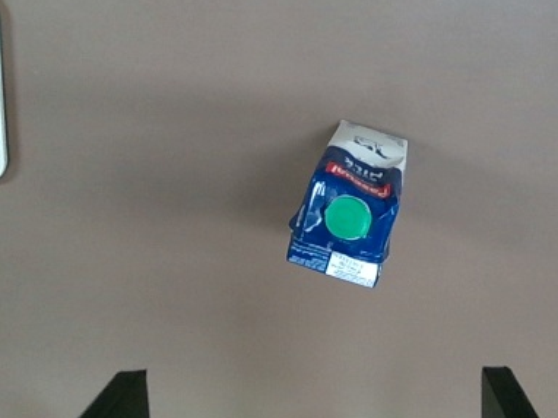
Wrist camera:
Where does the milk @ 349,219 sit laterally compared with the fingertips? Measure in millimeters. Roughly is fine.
11 mm right
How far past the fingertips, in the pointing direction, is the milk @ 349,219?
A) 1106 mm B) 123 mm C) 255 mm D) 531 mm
C) 255 mm
